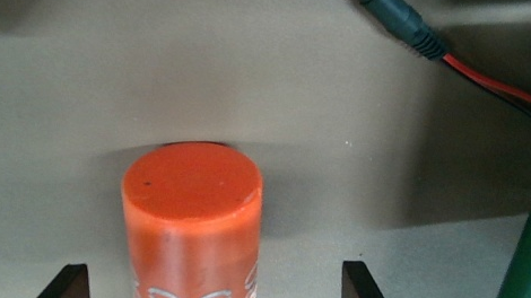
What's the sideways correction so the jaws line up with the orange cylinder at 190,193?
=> 0.7 centimeters to the left, roughly.
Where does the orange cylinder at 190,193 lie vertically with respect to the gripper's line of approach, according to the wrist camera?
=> About 3.7 centimeters up.
